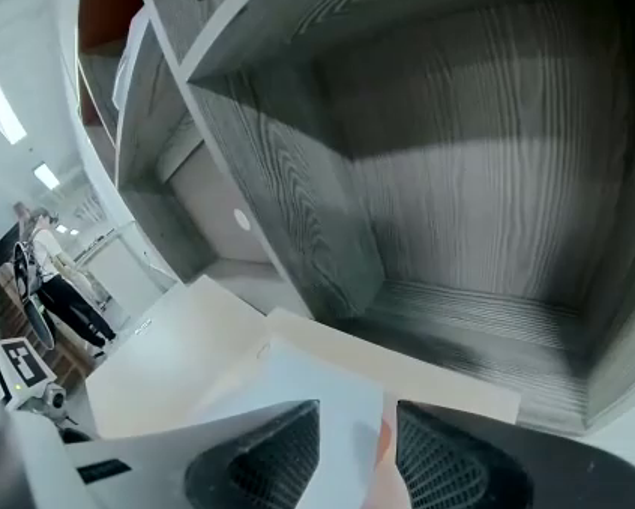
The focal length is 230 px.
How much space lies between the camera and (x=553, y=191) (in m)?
0.123

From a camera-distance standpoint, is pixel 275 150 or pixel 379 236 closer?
pixel 275 150

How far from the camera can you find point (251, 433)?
0.065 m

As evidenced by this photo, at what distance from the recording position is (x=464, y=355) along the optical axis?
0.556 feet

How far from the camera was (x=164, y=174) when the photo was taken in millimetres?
575

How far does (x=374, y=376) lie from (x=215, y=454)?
113mm

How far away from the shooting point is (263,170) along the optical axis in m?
0.169

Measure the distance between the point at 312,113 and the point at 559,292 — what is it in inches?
11.74

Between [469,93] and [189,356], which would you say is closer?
[469,93]

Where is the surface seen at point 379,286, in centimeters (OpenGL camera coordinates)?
(8.3, -4.2, -29.7)

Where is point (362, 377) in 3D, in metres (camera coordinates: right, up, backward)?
(0.029, -0.084, -0.138)

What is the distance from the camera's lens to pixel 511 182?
0.480 ft

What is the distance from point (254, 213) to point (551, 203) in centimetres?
23.6

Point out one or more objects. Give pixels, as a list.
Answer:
- white sheet (346, 443)

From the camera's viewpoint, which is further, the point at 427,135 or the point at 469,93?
the point at 427,135

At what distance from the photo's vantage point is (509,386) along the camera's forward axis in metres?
0.125

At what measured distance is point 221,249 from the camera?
0.667m

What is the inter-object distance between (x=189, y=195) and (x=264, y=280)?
329 millimetres
